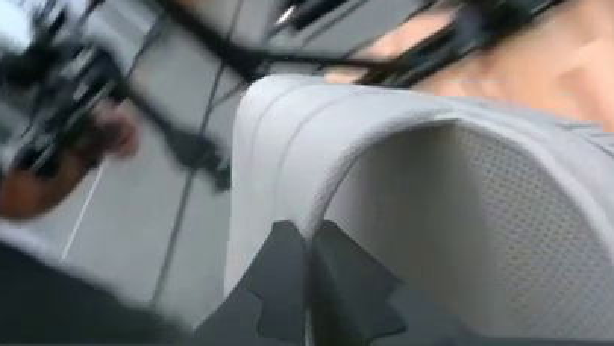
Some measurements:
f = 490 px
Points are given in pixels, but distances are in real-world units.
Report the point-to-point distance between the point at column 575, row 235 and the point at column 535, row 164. 16 mm
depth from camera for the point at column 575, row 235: 106 mm
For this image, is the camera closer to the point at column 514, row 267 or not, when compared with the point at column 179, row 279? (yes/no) Yes
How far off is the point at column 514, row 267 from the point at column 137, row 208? 4054 mm
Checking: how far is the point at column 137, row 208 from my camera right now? 3901 mm
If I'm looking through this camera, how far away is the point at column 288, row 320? 64 mm
